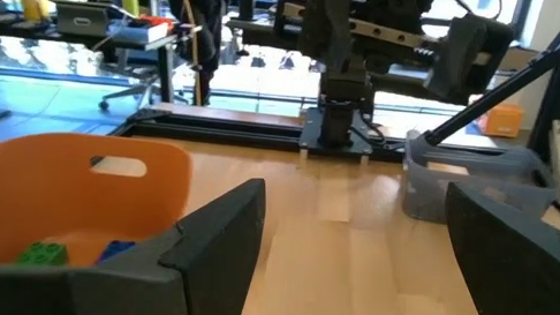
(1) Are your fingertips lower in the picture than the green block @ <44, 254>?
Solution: No.
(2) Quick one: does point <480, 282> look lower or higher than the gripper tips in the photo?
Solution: Point <480, 282> is lower in the photo.
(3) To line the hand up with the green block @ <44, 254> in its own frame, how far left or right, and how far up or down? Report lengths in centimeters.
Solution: Go 26.6 centimeters to the left and 16.5 centimeters down.
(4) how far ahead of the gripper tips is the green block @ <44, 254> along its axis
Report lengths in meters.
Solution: Roughly 0.182 meters ahead of the tips.
